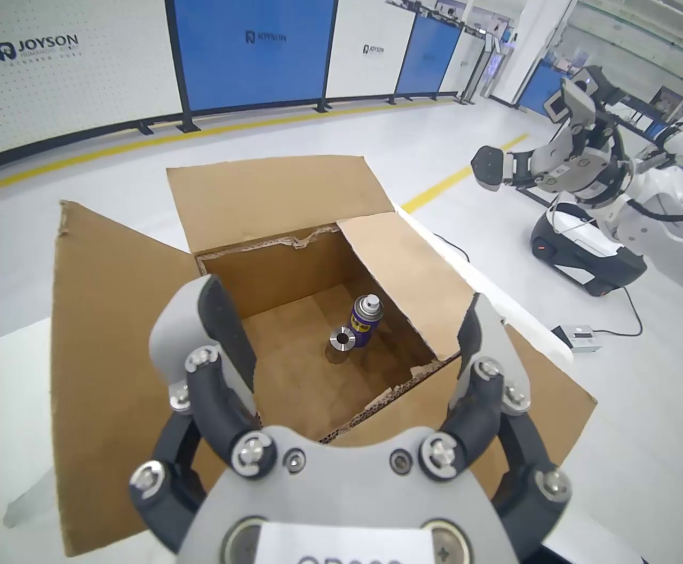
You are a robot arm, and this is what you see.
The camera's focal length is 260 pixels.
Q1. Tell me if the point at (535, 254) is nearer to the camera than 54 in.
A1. no

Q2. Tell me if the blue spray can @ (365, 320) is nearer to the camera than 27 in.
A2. yes

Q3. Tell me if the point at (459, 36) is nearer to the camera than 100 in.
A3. no

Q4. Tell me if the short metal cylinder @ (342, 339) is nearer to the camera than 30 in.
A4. yes

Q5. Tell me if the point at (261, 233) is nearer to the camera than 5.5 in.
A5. no

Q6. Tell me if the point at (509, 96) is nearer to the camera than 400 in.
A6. yes

